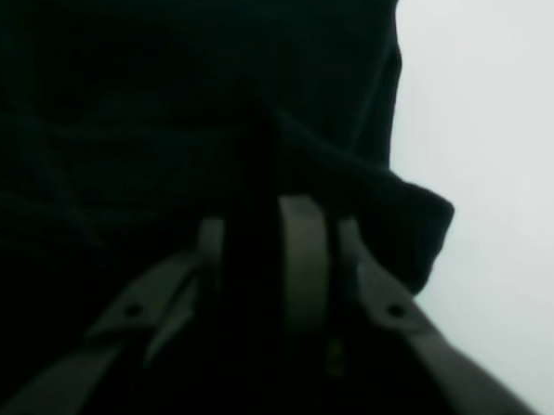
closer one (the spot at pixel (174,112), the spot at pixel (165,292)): the spot at pixel (165,292)
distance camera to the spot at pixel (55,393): 6.5 cm
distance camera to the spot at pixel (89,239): 14.2 cm
